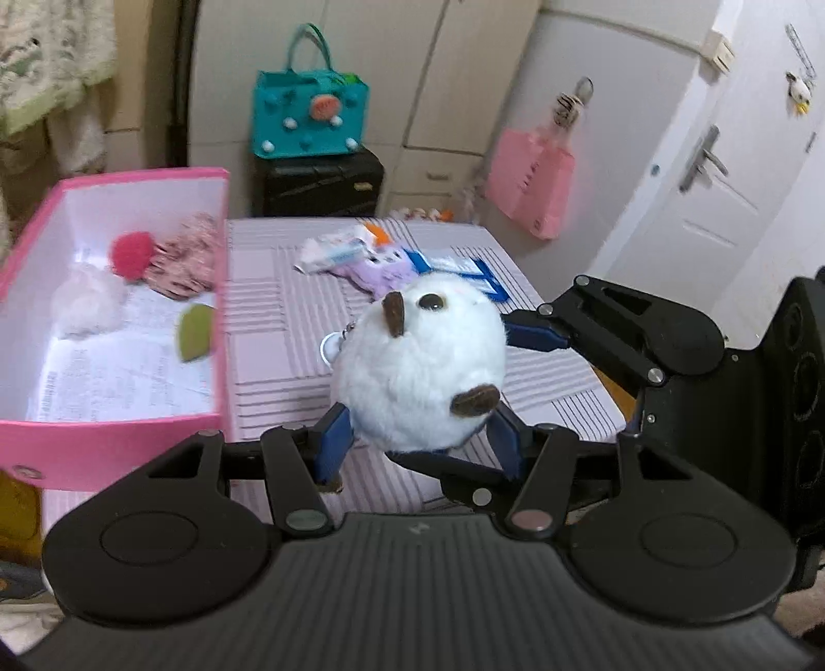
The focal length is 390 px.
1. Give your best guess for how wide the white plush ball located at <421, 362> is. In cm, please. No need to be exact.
Around 7 centimetres across.
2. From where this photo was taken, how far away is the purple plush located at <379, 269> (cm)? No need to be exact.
The purple plush located at <379, 269> sits about 42 centimetres away.
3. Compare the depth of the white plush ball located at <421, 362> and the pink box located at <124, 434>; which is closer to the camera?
the white plush ball
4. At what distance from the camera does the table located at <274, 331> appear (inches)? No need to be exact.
About 14 inches.
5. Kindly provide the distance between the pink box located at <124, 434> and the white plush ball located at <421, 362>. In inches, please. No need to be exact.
Roughly 6 inches.
